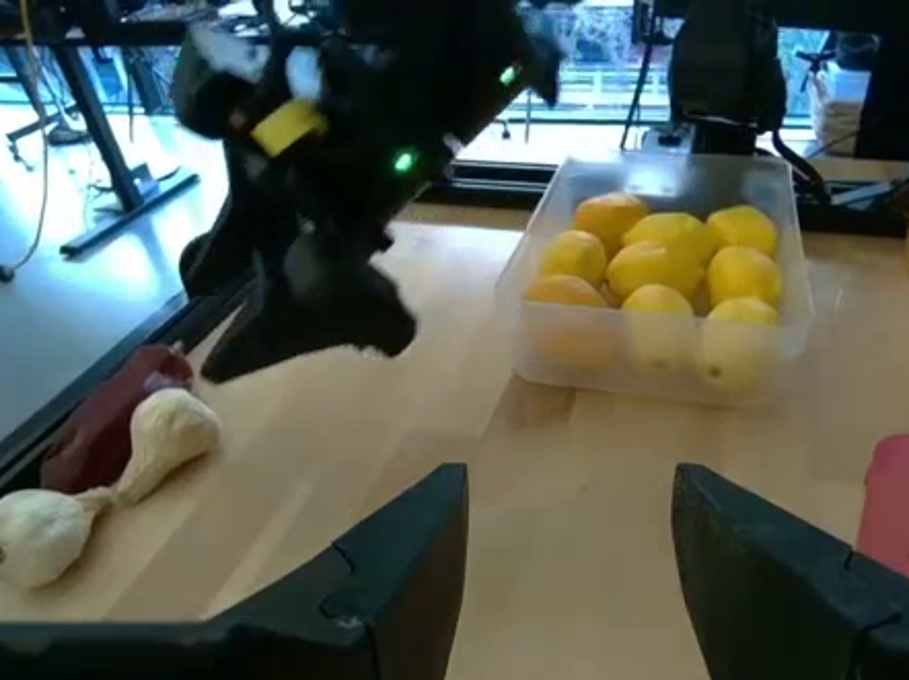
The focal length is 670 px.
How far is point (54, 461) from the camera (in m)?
0.37
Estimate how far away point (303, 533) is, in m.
0.35
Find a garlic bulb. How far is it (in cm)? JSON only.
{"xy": [173, 422], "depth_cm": 37.5}
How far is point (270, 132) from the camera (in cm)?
26.0
